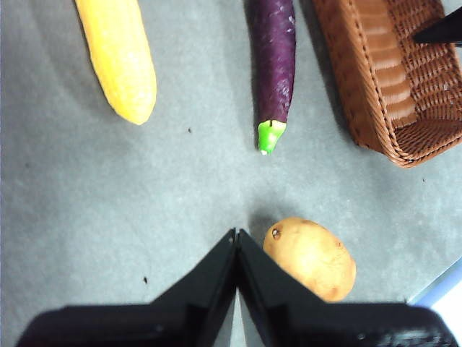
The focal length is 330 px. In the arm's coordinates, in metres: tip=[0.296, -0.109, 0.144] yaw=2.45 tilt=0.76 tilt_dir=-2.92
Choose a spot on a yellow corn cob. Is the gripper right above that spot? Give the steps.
Yellow corn cob: pixel (112, 22)
Spot straight below the gripper: (148, 244)
Gap right in the picture ≈ -0.042 m
Gap up in the picture ≈ 0.145 m
Picture right, in the arm's axes = (cos(yaw), sin(yaw)) = (cos(2.45), sin(2.45)) = (-0.770, 0.638)
Picture up, in the arm's axes = (-sin(yaw), cos(yaw)) = (-0.638, -0.770)
Move = gap right · picture right + gap up · picture up = -0.042 · (-0.770, 0.638) + 0.145 · (-0.638, -0.770) = (-0.060, -0.138) m
Goal = tip + move = (0.296, -0.109) + (-0.060, -0.138) = (0.236, -0.247) m
Distance to move = √((-0.060)² + (-0.138)²) = 0.150 m
Lined up (within 0.02 m)? 0.150 ≥ 0.02, so no
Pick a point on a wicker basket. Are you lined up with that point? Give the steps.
Wicker basket: pixel (400, 86)
Spot straight below the gripper: (148, 244)
Gap right in the picture ≈ 0.322 m
Gap up in the picture ≈ 0.203 m
Picture right, in the arm's axes = (cos(yaw), sin(yaw)) = (cos(2.45), sin(2.45)) = (-0.770, 0.638)
Picture up, in the arm's axes = (-sin(yaw), cos(yaw)) = (-0.638, -0.770)
Move = gap right · picture right + gap up · picture up = 0.322 · (-0.770, 0.638) + 0.203 · (-0.638, -0.770) = (-0.377, 0.049) m
Goal = tip + move = (0.296, -0.109) + (-0.377, 0.049) = (-0.081, -0.060) m
Distance to move = √((-0.377)² + 0.049²) = 0.380 m
Lined up (within 0.02 m)? 0.380 ≥ 0.02, so no
